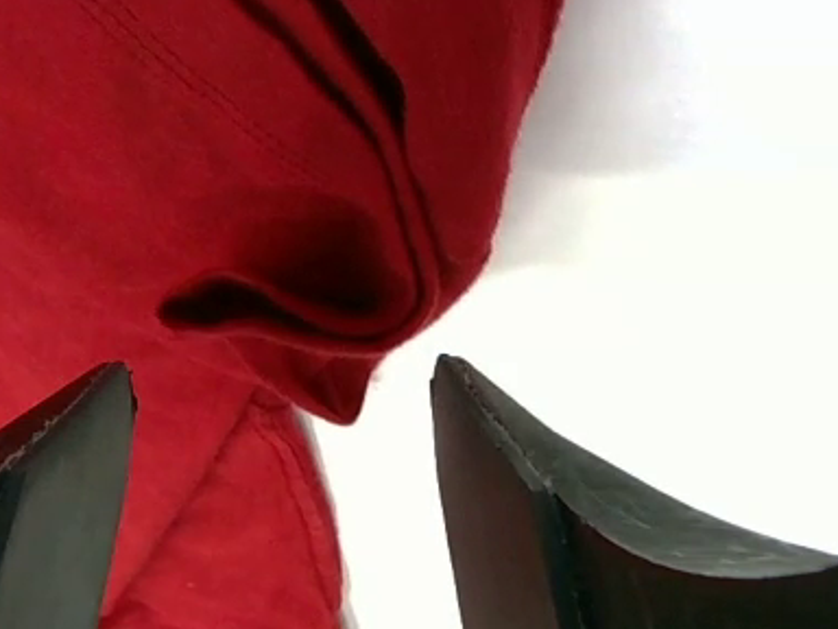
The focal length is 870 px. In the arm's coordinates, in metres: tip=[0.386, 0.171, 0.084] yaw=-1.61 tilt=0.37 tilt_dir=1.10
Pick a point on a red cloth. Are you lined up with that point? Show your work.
Red cloth: at (42, 55)
Where the gripper would land: (313, 310)
Offset right in the picture ≈ -0.058 m
Offset up in the picture ≈ 0.036 m
Picture right, in the arm's axes = (cos(yaw), sin(yaw)) = (cos(-1.61), sin(-1.61)) = (-0.039, -0.999)
Picture up, in the arm's axes = (-sin(yaw), cos(yaw)) = (0.999, -0.039)
Move = offset right × picture right + offset up × picture up = -0.058 × (-0.039, -0.999) + 0.036 × (0.999, -0.039) = (0.038, 0.057) m
Target = tip + move = (0.386, 0.171) + (0.038, 0.057) = (0.424, 0.228) m
Distance to move = √(0.038² + 0.057²) = 0.069 m
Lined up (within 0.02 m)? 0.069 ≥ 0.02, so no
